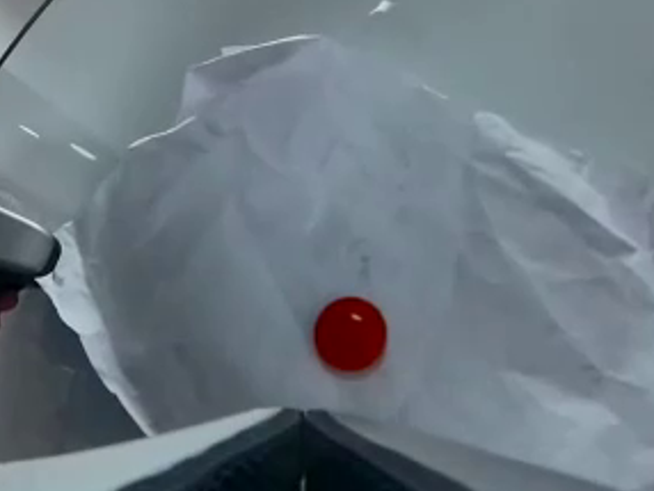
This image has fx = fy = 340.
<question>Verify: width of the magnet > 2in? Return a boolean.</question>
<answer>False</answer>
